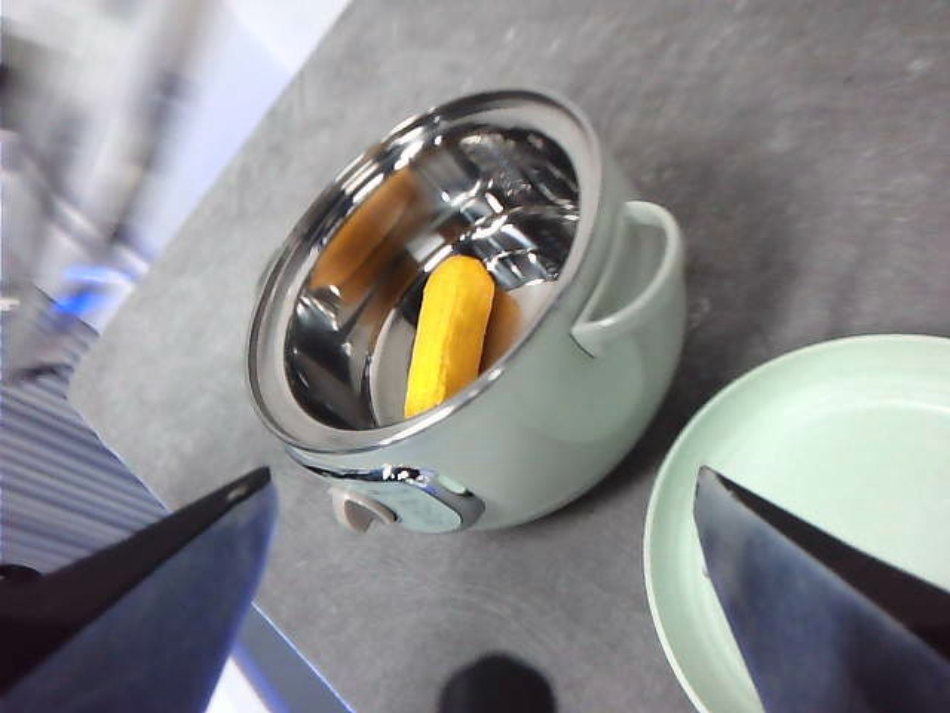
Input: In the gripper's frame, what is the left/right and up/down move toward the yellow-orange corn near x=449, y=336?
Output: It's 2.1cm to the left and 5.9cm down.
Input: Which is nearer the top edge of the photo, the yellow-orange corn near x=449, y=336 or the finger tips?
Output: The yellow-orange corn near x=449, y=336 is closer to the top edge than the finger tips.
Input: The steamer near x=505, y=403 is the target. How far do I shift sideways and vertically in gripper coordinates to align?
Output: It's 0.9cm to the right and 5.5cm down.
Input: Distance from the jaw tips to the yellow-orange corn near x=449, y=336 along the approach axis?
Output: Looks like 25.3cm.
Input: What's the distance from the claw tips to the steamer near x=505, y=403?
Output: I'd put it at 16.3cm.
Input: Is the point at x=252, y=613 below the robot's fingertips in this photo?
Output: Yes.
